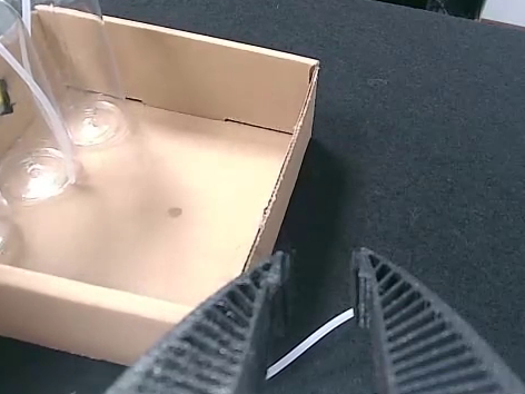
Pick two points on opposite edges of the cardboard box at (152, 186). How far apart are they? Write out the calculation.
Real size ~ 18.9 cm
Endpoints: (96, 356), (203, 36)
Apparent size = sqrt((203 - 96)**2 + (356 - 36)**2) = 337 px
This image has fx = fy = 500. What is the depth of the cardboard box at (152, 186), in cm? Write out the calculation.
Distance from the camera = focal length * real size / apparent size = 500 * 18.9 / 337 = 28.0 cm
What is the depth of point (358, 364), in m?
0.244
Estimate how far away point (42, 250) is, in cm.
27.0
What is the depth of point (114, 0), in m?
0.446
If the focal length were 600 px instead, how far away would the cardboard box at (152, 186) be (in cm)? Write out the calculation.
Distance from the camera = focal length * real size / apparent size = 600 * 18.9 / 337 = 33.6 cm
